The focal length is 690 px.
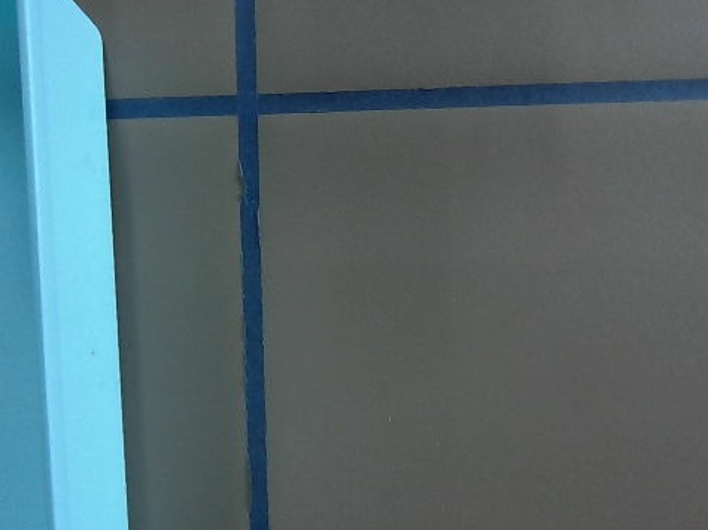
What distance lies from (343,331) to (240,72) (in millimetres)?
141

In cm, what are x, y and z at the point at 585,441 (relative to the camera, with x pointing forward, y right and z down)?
(35.9, 11.7, 9.0)

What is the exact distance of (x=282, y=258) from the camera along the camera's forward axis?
0.349 meters

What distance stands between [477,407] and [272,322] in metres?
0.113

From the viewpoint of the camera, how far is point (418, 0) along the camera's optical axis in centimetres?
33.9

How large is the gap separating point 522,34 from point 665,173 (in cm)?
9.9

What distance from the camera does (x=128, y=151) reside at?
1.127 ft

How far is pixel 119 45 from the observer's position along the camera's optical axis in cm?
33.9

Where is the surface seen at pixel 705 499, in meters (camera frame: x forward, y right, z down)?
(0.363, 0.179, 0.119)

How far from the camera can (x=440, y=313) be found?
0.353 metres

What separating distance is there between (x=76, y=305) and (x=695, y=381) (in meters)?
0.299

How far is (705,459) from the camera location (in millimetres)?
361

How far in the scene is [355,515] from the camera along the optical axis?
361 millimetres

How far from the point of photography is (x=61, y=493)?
25.0cm

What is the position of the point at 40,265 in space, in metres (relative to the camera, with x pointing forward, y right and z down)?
(0.240, -0.111, 0.000)

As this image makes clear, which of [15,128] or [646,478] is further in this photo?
[646,478]

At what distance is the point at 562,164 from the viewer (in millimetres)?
347

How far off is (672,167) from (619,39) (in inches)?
2.71

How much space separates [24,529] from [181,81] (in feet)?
0.802
